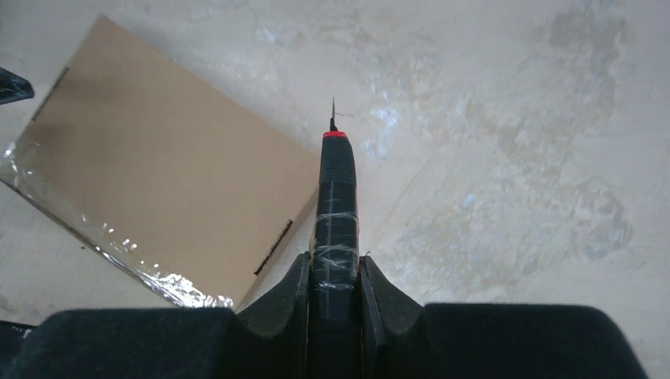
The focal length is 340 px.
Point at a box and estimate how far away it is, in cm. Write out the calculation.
Location: (166, 175)
Edges: (48, 96), (278, 252)
Span in pixels = √((278 - 48)² + (252 - 96)²) = 278 px
Real span ≈ 26.0 cm
Distance = focal length · real span / span in pixels = 340 · 26.0 / 278 = 31.8 cm
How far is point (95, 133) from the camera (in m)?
0.314
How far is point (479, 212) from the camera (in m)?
0.367
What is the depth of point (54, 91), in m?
0.316
